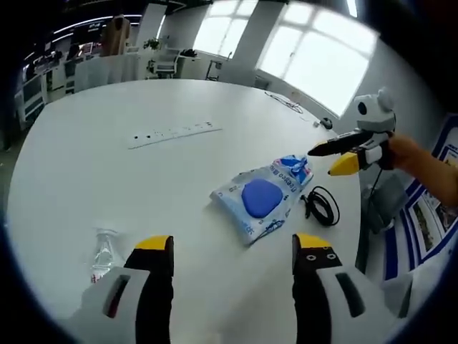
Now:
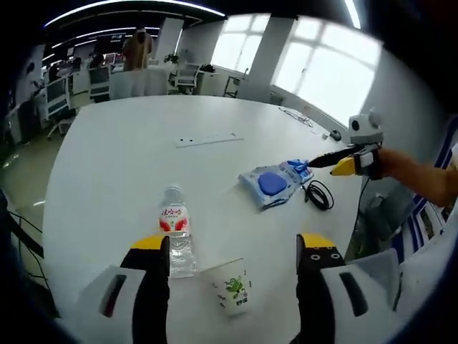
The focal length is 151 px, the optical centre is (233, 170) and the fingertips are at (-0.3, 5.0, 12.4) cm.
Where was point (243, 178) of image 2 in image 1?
[218, 198]
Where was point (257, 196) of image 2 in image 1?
[241, 225]
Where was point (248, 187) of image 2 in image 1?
[226, 211]
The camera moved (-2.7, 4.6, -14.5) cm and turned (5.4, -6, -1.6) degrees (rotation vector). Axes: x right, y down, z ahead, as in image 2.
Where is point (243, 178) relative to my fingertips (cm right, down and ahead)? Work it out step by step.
Same point in image 1: (218, 198)
Lens distortion: small
Corrected for the turn = (218, 198) rotated by (-5.4, 6, 1.6) degrees = (233, 213)
Shift in y = 213 - 178 = 35 px
Pixels from centre = 213 - 170 = 43 px
Depth = (focal length × move down - pixels from centre × move ahead) / shift = (151 × 4.6 - 43 × (-14.5)) / 35 = (694.6 - (-623.5)) / 35 = 1318.1 / 35 = 37.7 cm
Right of the camera = (x - centre x) × depth / focal length = (243 - 233) × 37.7 / 151 = 2.5 cm
Down from the camera = (y - centre y) × depth / focal length = (178 - 170) × 37.7 / 151 = 2.0 cm
From the fingertips = (right, down, depth) - fingertips = (2.5, 2.0, 37.7) - (-0.3, 5.0, 12.4) = (2.8, -3.0, 25.3) cm
Would closing now pinch that exact spot? no
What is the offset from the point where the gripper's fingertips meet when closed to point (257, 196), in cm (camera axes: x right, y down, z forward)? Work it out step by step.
Same point in image 1: (241, 225)
Lens distortion: small
Corrected for the turn = (241, 225) rotated by (-5.4, 6, 1.6) degrees = (256, 243)
Shift in y = 243 - 196 = 47 px
Pixels from centre = 243 - 170 = 73 px
Depth = (focal length × move down - pixels from centre × move ahead) / shift = (151 × 4.6 - 73 × (-14.5)) / 47 = (694.6 - (-1058.5)) / 47 = 1753.1 / 47 = 37.3 cm
Right of the camera ≈ 6.3 cm
Down from the camera ≈ 6.6 cm
From the fingertips = (right, down, depth) - fingertips = (6.3, 6.6, 37.3) - (-0.3, 5.0, 12.4) = (6.6, 1.6, 24.9) cm
Would closing now pinch that exact spot? no
